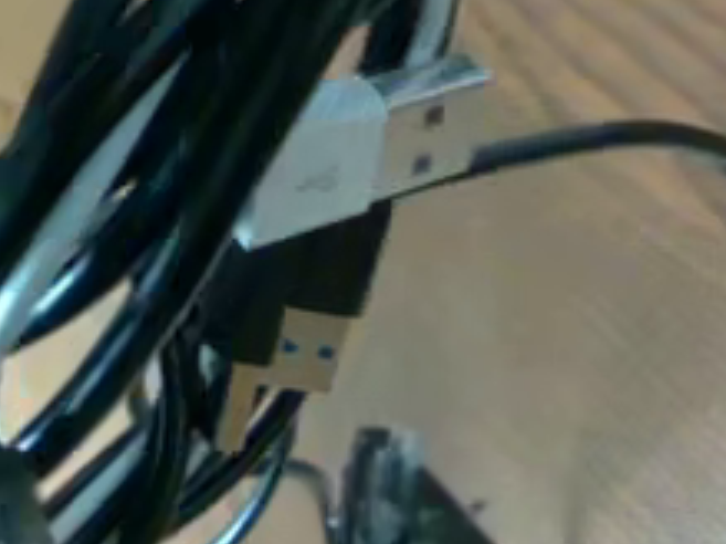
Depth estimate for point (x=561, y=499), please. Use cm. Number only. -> 35.9
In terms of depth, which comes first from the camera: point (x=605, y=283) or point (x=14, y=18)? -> point (x=605, y=283)
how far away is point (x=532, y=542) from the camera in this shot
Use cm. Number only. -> 36.7
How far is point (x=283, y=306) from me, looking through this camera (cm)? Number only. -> 14.9
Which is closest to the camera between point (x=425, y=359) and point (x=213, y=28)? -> point (x=213, y=28)
